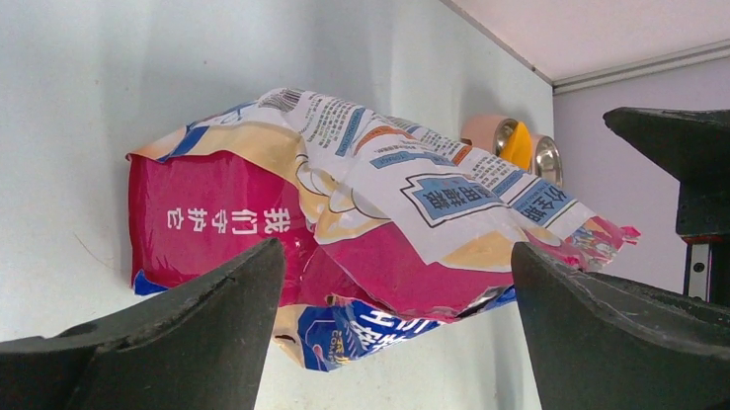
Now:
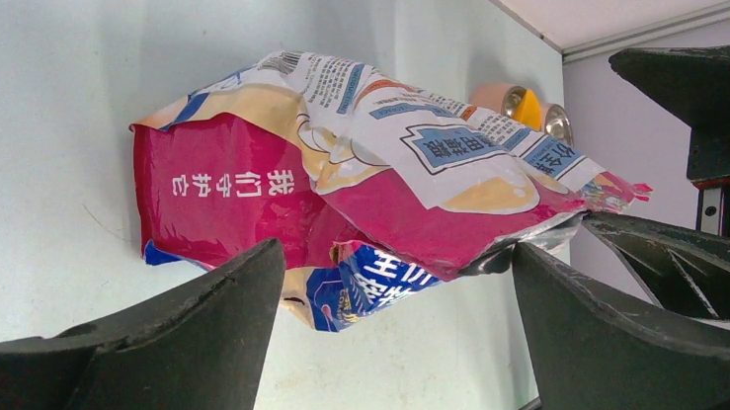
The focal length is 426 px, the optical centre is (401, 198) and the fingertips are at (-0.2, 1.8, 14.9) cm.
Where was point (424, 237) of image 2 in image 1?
[422, 293]
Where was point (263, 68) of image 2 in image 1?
[264, 106]
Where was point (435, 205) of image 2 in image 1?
[434, 261]
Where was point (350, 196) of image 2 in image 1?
[349, 248]
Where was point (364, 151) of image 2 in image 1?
[365, 203]
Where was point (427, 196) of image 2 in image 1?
[426, 250]
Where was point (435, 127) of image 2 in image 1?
[434, 177]
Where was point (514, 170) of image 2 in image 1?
[509, 224]
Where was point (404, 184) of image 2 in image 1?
[404, 238]
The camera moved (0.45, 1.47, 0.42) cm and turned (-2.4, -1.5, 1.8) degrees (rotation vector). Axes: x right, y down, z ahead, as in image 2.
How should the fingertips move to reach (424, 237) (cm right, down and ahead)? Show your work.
Same point in image 1: (422, 293)
Lens distortion: small
Corrected for the turn = (422, 293) rotated by (2.4, 1.5, -1.8) degrees = (436, 274)
Parallax in y = 274 - 237 = 37 px
Pixels from centre = 274 - 198 = 76 px
Depth = (focal length × move down - pixels from centre × move ahead) / parallax = (426 × 1.47 - 76 × 0.42) / 37 = (626.22 - 31.92) / 37 = 594.3 / 37 = 16.1 cm
Right of the camera = (x - centre x) × depth / focal length = (424 - 401) × 16.1 / 426 = 0.9 cm
Down from the camera = (y - centre y) × depth / focal length = (237 - 198) × 16.1 / 426 = 1.5 cm
Offset = (right, down, depth) - fingertips = (0.9, 1.5, 16.1) - (-0.2, 1.8, 14.9) = (1.1, -0.3, 1.2) cm
Between the fingers? maybe
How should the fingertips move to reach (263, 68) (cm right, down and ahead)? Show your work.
Same point in image 1: (264, 106)
Lens distortion: small
Corrected for the turn = (264, 106) rotated by (2.4, 1.5, -1.8) degrees = (272, 92)
Parallax in y = 92 - 68 = 24 px
Pixels from centre = 92 - 198 = -106 px
Depth = (focal length × move down - pixels from centre × move ahead) / parallax = (426 × 1.47 - (-106) × 0.42) / 24 = (626.22 - (-44.52)) / 24 = 670.74 / 24 = 27.9 cm
Right of the camera = (x - centre x) × depth / focal length = (263 - 401) × 27.9 / 426 = -9.0 cm
Down from the camera = (y - centre y) × depth / focal length = (68 - 198) × 27.9 / 426 = -8.5 cm
Offset = (right, down, depth) - fingertips = (-9.0, -8.5, 27.9) - (-0.2, 1.8, 14.9) = (-8.8, -10.3, 13.0) cm
Between the fingers? no
